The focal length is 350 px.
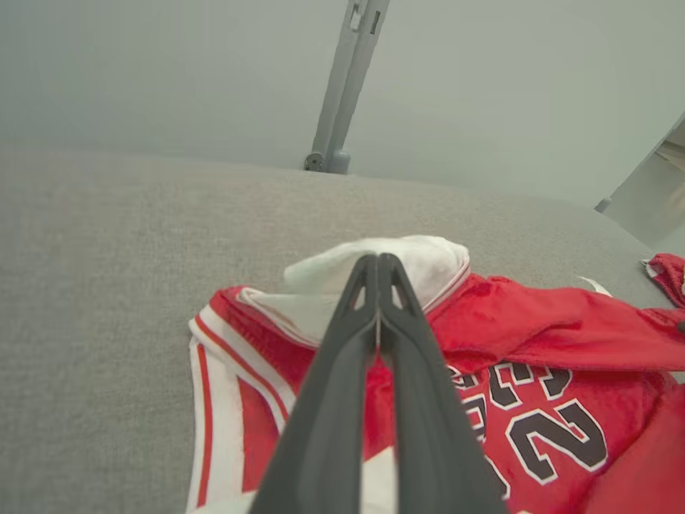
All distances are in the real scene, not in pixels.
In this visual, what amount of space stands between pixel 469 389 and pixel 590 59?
0.86 m

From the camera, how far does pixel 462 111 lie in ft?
2.39

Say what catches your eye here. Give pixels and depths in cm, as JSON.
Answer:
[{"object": "grey metal post", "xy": [345, 78], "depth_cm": 62.1}]

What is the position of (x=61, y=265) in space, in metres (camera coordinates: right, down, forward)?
(-0.172, 0.005, 0.221)

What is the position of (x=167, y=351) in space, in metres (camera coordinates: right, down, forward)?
(-0.097, 0.053, 0.201)

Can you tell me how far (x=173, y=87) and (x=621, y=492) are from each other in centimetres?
69.8

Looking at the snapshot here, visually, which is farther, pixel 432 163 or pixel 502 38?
pixel 432 163

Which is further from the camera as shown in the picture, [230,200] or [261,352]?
[230,200]

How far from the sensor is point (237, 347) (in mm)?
206

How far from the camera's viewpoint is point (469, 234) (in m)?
0.38

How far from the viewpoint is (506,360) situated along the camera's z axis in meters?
0.26

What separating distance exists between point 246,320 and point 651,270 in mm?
545

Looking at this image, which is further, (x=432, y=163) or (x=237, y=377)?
(x=432, y=163)

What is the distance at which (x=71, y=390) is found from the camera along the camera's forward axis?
175mm

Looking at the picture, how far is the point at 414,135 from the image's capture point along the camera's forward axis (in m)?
0.75

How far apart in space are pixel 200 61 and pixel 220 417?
21.45 inches

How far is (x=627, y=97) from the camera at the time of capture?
0.81m

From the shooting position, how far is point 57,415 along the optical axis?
16.7 centimetres
